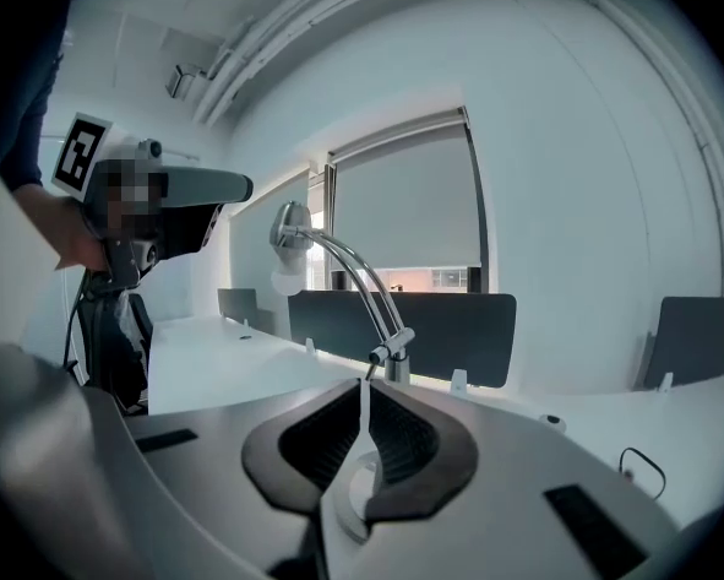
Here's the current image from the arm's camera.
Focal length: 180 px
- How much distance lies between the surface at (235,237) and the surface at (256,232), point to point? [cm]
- Somewhere around 44.0 cm.
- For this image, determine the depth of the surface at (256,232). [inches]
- About 50.6 in.
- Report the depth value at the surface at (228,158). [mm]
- About 1387 mm.
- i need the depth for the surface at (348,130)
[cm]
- Maybe 72.8 cm.
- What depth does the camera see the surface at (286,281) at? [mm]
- It's 253 mm away.
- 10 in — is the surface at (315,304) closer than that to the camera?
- no
